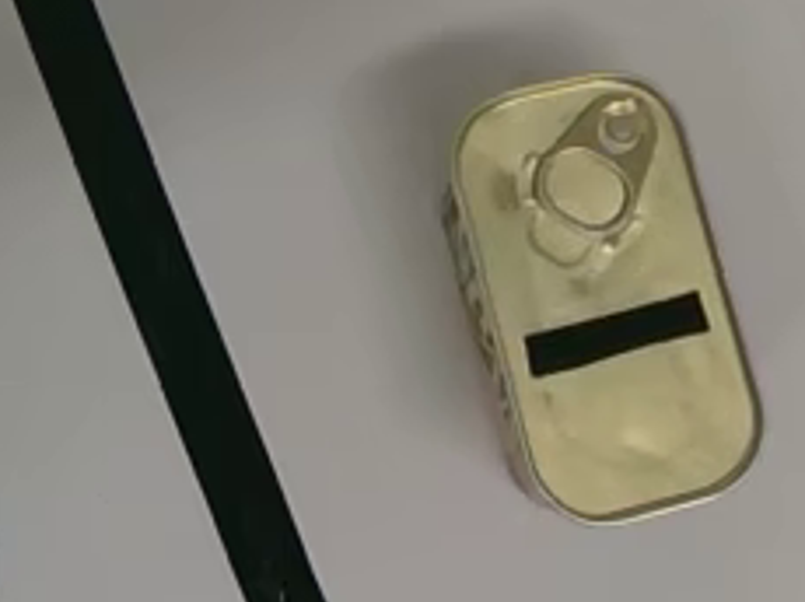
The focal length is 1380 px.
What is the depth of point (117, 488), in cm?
33.7
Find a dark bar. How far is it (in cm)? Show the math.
Pixel: (617, 334)
Edge pixels: (529, 358), (702, 311)
Apparent size = √((702 - 529)² + (358 - 311)²) = 179 px
Physical size ≈ 4.1 cm
Depth = focal length · physical size / apparent size = 1380 · 4.1 / 179 = 31.6 cm
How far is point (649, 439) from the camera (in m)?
0.312
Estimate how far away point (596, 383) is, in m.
0.312
